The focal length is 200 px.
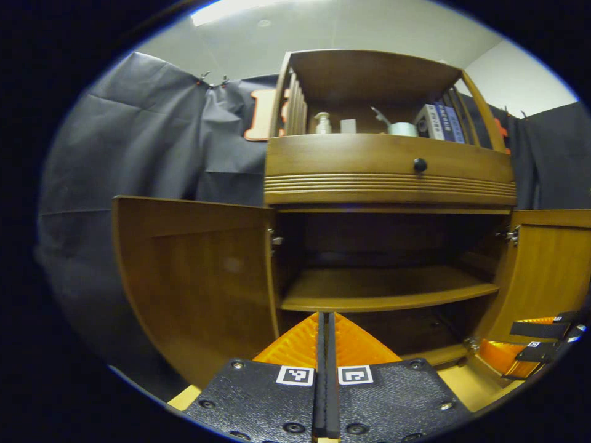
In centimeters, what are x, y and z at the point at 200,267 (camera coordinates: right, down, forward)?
(-10.1, 5.4, 18.4)

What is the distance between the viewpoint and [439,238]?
55.9cm

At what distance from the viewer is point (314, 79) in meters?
0.531

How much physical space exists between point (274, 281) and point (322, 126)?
51.6 cm

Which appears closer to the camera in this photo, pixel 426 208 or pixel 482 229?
pixel 426 208

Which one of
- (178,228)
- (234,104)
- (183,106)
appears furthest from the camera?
(234,104)

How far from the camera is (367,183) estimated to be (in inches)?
11.86

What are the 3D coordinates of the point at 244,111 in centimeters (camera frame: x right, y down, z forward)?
(-25.4, -55.9, 74.1)

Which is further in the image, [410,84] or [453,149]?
[410,84]

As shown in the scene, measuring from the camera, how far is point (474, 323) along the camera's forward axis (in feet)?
1.006

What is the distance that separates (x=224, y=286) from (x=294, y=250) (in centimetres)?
31.7

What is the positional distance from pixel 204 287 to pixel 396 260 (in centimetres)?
61.3

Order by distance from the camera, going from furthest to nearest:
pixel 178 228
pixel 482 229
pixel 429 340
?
pixel 429 340 > pixel 482 229 > pixel 178 228

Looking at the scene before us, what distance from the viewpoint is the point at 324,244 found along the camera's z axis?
2.158 feet

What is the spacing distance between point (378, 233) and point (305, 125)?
1.785 feet

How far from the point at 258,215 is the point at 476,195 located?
391 millimetres

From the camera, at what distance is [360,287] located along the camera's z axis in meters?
0.426

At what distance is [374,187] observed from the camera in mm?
299

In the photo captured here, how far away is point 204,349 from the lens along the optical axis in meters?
0.161

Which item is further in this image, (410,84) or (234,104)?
(234,104)

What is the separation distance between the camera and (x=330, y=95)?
62.5 cm

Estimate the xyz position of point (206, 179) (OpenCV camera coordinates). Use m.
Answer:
(-0.334, -0.174, 0.665)

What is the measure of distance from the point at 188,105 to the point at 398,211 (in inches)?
34.08
